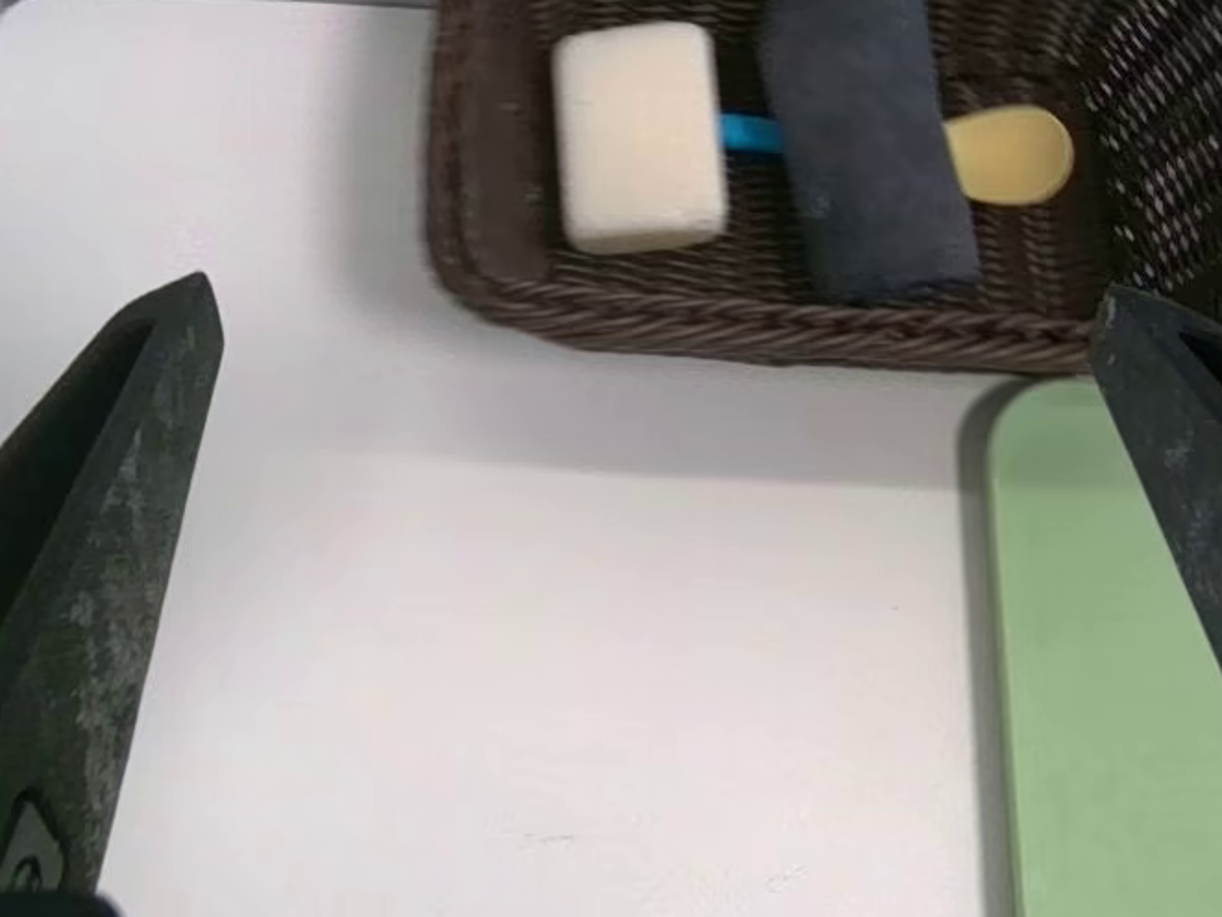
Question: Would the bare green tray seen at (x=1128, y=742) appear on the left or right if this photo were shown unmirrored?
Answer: right

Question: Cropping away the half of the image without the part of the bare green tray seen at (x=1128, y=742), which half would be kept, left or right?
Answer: right

